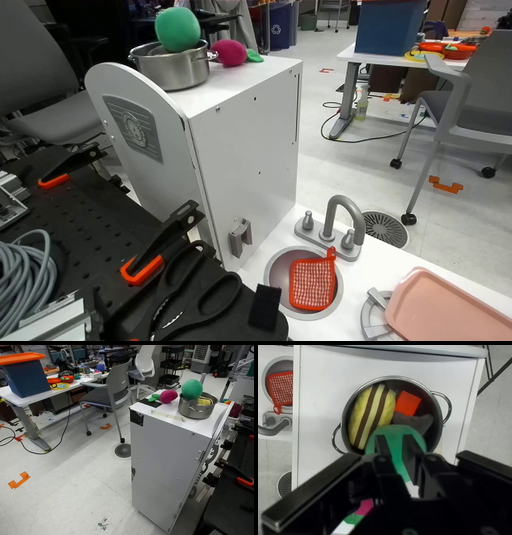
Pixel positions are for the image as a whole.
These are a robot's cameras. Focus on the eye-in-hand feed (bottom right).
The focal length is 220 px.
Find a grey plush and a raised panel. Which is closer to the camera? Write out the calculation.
Grey plush: at (413, 421), depth ≈ 27.0 cm
Raised panel: at (391, 345), depth ≈ 24.4 cm
Comparison: 24.4 < 27.0
Closer to the camera: raised panel
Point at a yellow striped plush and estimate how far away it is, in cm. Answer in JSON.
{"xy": [373, 415], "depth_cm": 26.8}
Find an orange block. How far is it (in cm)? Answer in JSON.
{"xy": [407, 404], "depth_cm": 29.1}
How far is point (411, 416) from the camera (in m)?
0.28
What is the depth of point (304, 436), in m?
0.33
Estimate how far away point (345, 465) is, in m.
0.12
